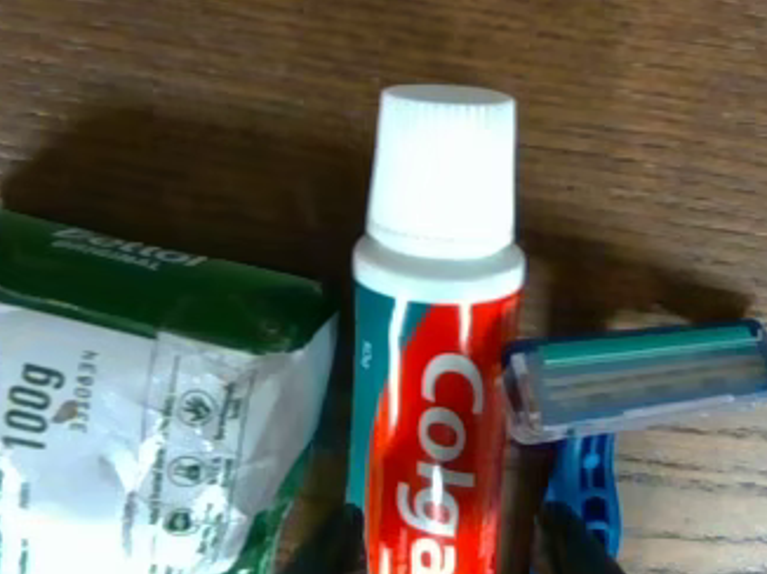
Is the green-white packet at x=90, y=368 further left than the gripper is?
(A) No (B) Yes
Answer: (B) Yes
How far forward until the jaws are level with the toothpaste tube at x=441, y=267?
Answer: 0.9 centimeters
Looking at this photo, what's the depth of the green-white packet?
(A) 8.6 centimeters (B) 17.5 centimeters
Answer: (A) 8.6 centimeters
In the image from the wrist camera, what shift lines the gripper up on the toothpaste tube at x=441, y=267?
(A) left 0.1 centimeters, up 3.4 centimeters (B) left 0.1 centimeters, down 3.4 centimeters
Answer: (A) left 0.1 centimeters, up 3.4 centimeters
